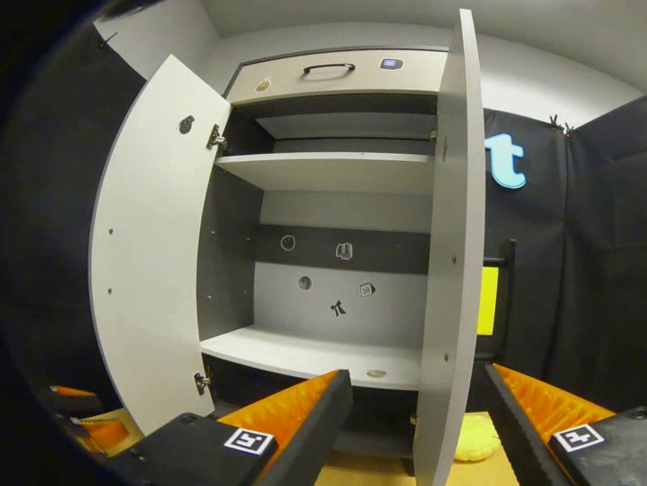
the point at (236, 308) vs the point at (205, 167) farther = point at (236, 308)
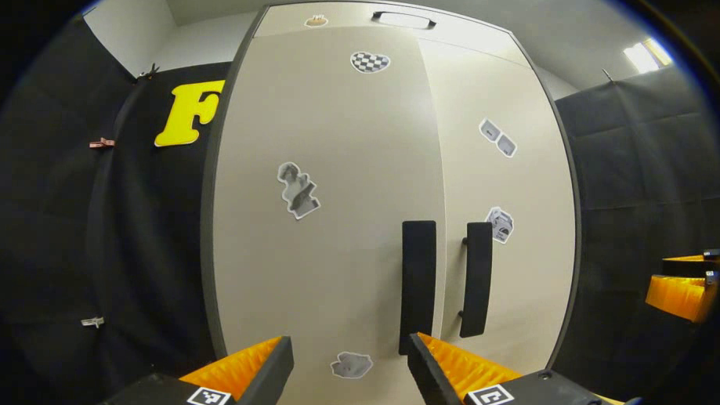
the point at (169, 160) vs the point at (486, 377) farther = point at (169, 160)
